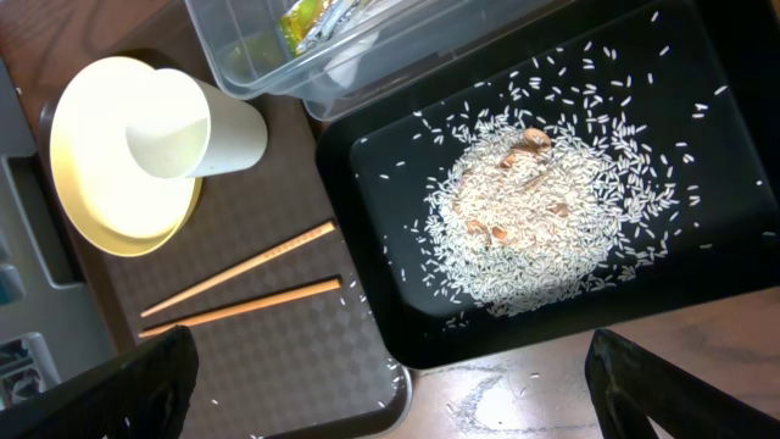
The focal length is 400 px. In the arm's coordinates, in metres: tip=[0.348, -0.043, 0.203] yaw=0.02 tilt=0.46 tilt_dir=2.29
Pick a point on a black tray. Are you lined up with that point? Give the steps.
Black tray: pixel (722, 37)
Going straight down, the gripper lands at: (473, 243)
Gap right in the picture ~ 0.144 m
Gap up in the picture ~ 0.132 m
Picture right, in the arm's axes = (cos(yaw), sin(yaw)) = (cos(0.02), sin(0.02)) = (1.000, 0.020)
Picture up, in the arm's axes = (-sin(yaw), cos(yaw)) = (-0.020, 1.000)
Move = gap right * picture right + gap up * picture up = 0.144 * (1.000, 0.020) + 0.132 * (-0.020, 1.000) = (0.141, 0.135) m
New position = tip + move = (0.348, -0.043) + (0.141, 0.135) = (0.489, 0.092) m
Distance to move = sqrt(0.141**2 + 0.135**2) = 0.195 m
Lined up (within 0.02 m)? 0.195 >= 0.02, so no
